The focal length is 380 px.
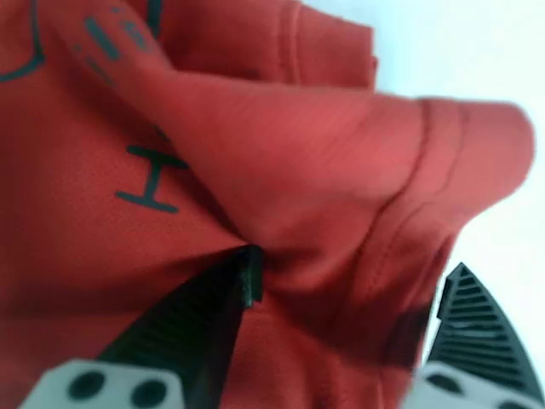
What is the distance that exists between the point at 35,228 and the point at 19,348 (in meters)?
0.04

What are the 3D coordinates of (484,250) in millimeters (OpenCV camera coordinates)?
(65, 15, 124)

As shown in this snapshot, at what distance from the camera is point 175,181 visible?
0.12 meters

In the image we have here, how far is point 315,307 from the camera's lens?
12.7cm

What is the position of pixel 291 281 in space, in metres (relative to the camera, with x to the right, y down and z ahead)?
(0.003, 0.025, 0.124)

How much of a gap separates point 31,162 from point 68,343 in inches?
2.36

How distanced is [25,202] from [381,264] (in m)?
0.11

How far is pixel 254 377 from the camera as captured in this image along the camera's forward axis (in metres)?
0.13

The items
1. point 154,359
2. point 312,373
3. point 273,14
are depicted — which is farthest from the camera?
point 312,373

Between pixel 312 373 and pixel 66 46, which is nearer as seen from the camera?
pixel 66 46

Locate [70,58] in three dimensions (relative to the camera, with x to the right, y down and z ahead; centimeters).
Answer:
(-5.8, -4.0, 10.6)

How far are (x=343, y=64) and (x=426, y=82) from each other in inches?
0.98

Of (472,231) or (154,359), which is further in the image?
(472,231)

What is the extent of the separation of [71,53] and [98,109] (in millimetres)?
16

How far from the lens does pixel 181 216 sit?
119 millimetres

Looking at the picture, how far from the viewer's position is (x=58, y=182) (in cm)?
11.2

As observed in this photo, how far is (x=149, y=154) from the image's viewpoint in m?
0.12

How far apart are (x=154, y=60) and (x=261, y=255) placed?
6.5 cm

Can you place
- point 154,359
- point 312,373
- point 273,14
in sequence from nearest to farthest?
point 154,359 → point 273,14 → point 312,373

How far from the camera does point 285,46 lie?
10.6cm

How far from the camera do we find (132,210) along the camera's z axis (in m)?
0.12

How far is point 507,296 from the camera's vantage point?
0.13 metres

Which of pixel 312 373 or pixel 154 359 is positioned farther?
pixel 312 373
